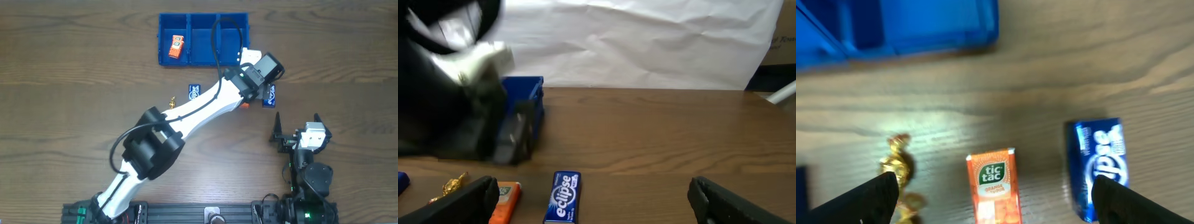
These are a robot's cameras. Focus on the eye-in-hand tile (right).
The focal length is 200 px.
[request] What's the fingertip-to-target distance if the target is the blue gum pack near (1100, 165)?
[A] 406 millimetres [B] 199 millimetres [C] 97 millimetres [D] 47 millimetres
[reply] C
